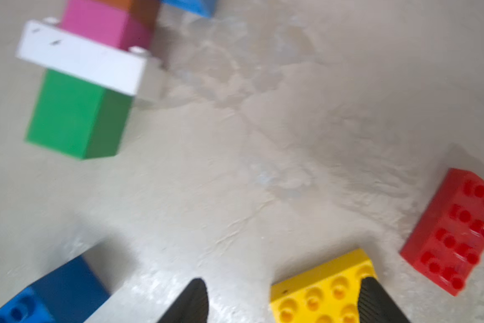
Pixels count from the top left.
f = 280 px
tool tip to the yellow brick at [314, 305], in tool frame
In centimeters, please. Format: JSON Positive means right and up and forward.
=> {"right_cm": 1.7, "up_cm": -6.5, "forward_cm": 4.3}
